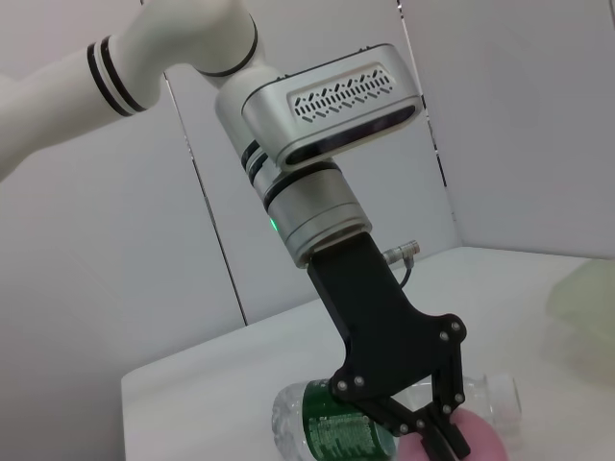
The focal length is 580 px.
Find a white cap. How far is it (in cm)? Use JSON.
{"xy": [504, 402], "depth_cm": 39.6}
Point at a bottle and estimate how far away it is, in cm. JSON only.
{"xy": [317, 427], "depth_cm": 42.4}
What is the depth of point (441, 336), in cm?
33.3
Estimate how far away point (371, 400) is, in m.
0.324
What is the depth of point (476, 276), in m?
0.831
